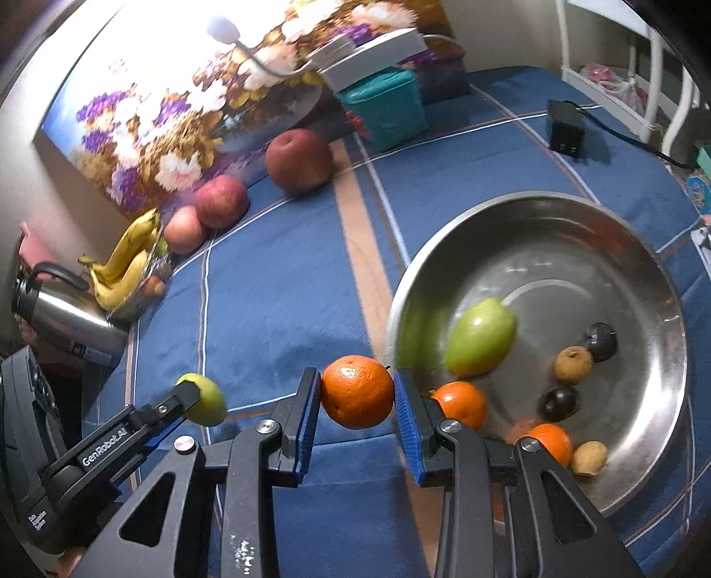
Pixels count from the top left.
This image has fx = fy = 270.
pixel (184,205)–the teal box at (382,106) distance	33.5 cm
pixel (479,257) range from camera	18.7 cm
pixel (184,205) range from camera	35.8 cm
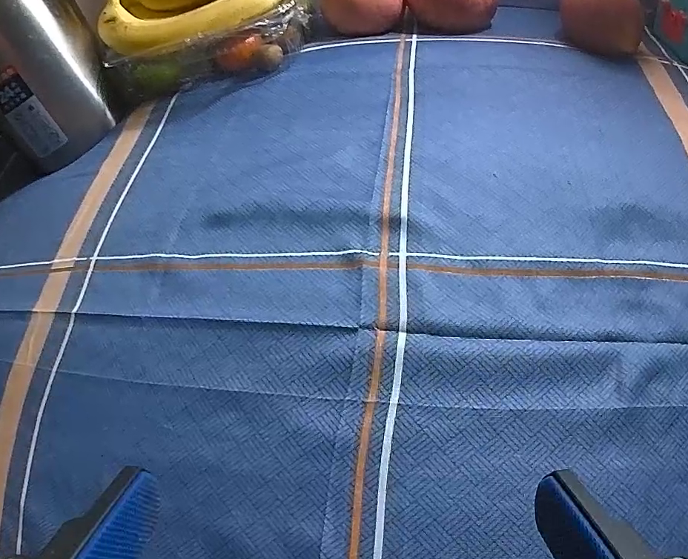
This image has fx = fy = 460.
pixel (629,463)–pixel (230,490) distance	17.3 cm
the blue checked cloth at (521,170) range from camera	24.7 cm
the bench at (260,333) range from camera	21.8 cm
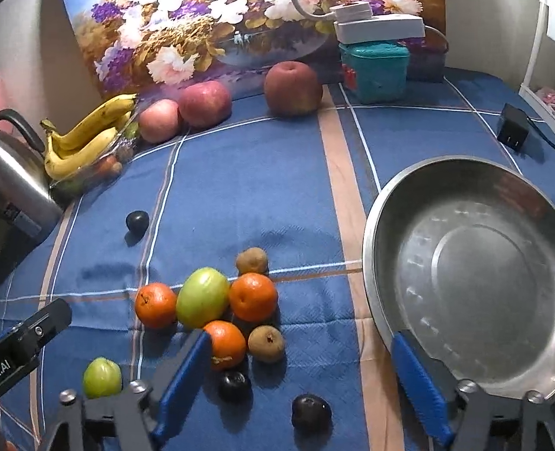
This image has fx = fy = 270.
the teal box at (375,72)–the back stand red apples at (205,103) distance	22.8 cm
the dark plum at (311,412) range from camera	13.6 cm
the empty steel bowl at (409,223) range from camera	21.0 cm
